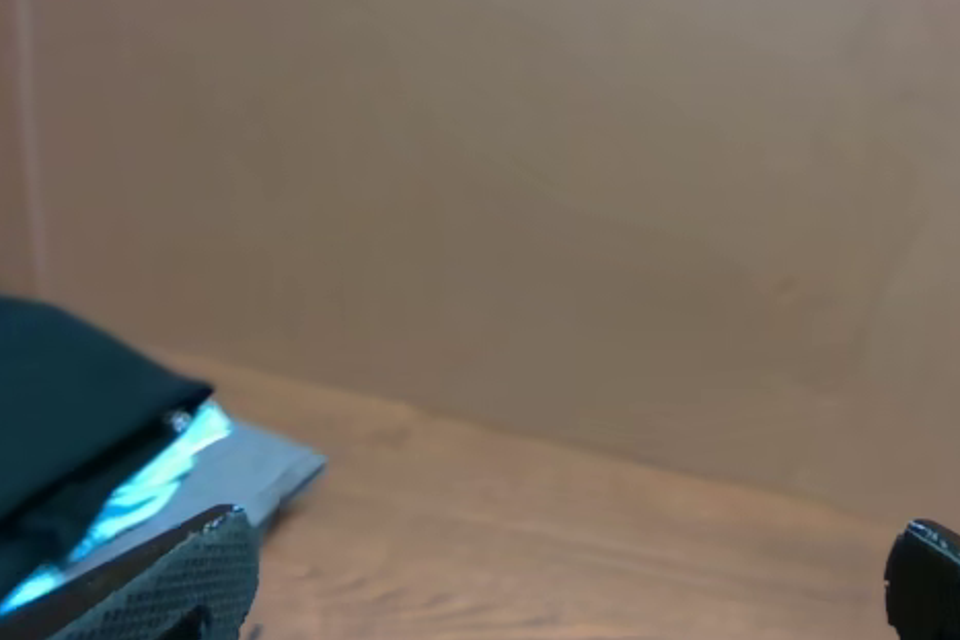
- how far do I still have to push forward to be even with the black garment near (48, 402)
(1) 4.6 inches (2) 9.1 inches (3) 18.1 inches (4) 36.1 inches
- 2
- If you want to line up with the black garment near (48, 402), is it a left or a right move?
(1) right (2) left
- 2
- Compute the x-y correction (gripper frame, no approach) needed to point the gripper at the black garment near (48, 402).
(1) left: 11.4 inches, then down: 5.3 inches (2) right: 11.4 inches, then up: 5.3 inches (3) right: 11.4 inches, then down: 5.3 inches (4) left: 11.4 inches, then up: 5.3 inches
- 1
